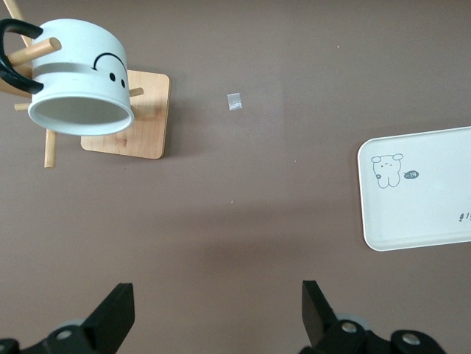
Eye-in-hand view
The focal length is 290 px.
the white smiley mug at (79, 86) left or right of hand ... left
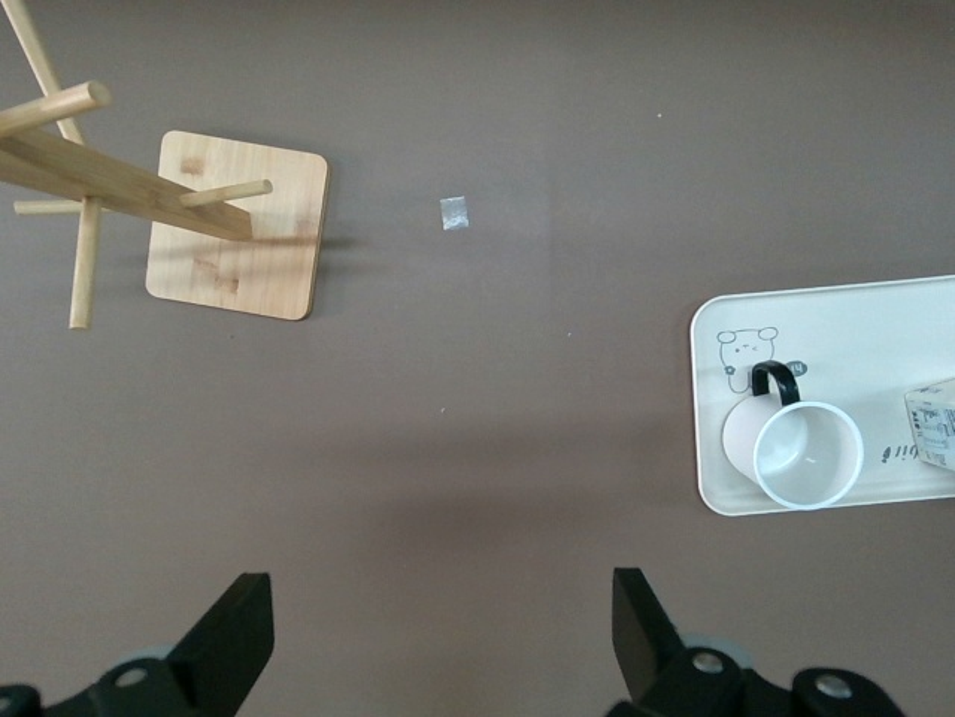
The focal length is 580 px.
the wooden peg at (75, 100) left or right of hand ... left
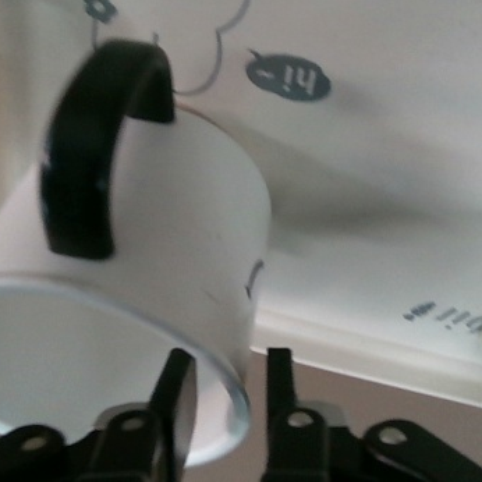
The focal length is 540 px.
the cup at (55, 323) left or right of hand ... left
